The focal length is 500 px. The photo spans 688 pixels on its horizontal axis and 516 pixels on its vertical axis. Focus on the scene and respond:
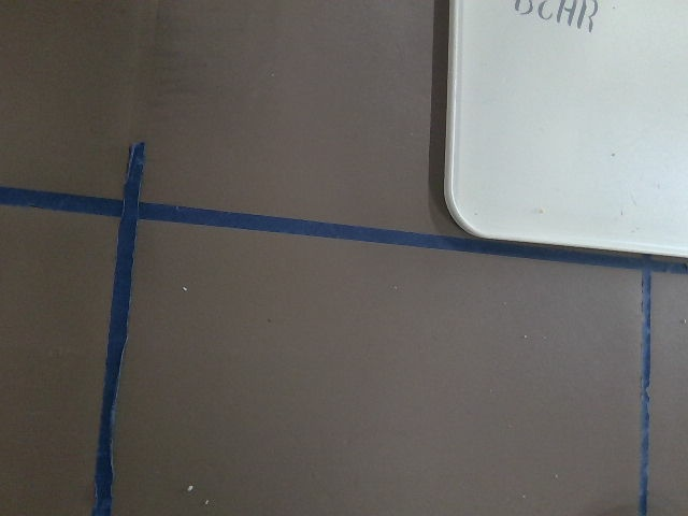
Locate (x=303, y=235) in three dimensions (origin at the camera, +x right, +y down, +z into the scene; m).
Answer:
(-0.026, -0.016, 0.320)

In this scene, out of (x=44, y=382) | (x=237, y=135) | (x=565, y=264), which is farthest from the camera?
(x=565, y=264)

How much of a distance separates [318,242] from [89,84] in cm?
16.0

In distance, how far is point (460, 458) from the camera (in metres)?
0.350

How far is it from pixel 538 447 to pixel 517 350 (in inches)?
2.93

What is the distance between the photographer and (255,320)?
0.307m

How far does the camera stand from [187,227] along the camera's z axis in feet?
0.973

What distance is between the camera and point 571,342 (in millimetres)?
388

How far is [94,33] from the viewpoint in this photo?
0.936ft

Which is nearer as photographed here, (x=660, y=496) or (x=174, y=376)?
(x=174, y=376)

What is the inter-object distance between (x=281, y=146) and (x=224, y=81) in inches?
2.05

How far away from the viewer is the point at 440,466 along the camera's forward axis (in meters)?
0.344

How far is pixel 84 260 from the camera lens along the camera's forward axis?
0.910 feet

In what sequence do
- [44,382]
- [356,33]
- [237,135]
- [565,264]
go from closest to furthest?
[44,382]
[237,135]
[356,33]
[565,264]

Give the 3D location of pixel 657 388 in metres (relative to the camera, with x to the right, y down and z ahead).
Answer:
(0.261, 0.107, 0.416)

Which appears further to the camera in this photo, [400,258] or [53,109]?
[400,258]

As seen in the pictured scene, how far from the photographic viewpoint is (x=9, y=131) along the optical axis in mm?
268

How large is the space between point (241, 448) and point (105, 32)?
0.840ft

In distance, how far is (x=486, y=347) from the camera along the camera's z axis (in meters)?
0.362

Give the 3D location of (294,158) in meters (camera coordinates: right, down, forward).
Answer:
(-0.032, -0.066, 0.321)

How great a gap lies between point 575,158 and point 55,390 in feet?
1.288

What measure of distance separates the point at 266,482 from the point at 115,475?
0.280ft

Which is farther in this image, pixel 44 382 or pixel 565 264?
pixel 565 264
